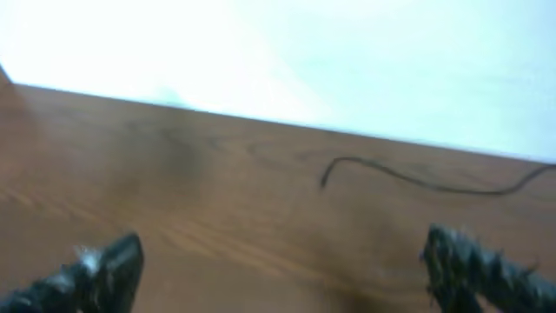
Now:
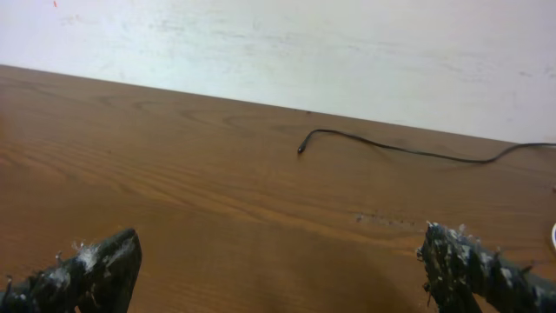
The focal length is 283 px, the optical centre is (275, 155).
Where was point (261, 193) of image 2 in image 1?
[285, 241]
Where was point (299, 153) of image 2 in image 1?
[320, 187]
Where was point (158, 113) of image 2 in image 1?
[184, 142]
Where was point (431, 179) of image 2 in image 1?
[448, 217]
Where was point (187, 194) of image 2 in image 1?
[219, 244]
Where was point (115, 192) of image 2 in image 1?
[156, 244]
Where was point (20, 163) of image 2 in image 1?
[73, 212]
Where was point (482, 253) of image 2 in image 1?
on the gripper
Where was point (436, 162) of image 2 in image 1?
[455, 193]
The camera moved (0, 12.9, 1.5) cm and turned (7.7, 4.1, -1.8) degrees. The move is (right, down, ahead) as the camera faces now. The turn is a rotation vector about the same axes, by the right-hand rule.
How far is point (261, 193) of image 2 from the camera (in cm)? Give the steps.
In image 1: (285, 241)
Lens distortion: small
With the camera's turn undone = (285, 241) rotated by (-7.7, -4.1, 1.8) degrees = (261, 285)
Shift in y = 285 - 193 = 92 px
Pixels from centre = 285 - 155 = 130 px
Depth = (focal length * move down - pixels from centre * move ahead) / shift = (283 * 12.9 - 130 * 1.5) / 92 = (3650.7 - 195) / 92 = 3455.7 / 92 = 37.6 cm
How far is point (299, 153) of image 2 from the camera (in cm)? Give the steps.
In image 1: (320, 187)
Lens distortion: small
With the camera's turn undone = (320, 187) rotated by (-7.7, -4.1, 1.8) degrees = (299, 227)
Shift in y = 227 - 153 = 74 px
Pixels from centre = 227 - 155 = 72 px
Depth = (focal length * move down - pixels from centre * move ahead) / shift = (283 * 12.9 - 72 * 1.5) / 74 = (3650.7 - 108) / 74 = 3542.7 / 74 = 47.9 cm
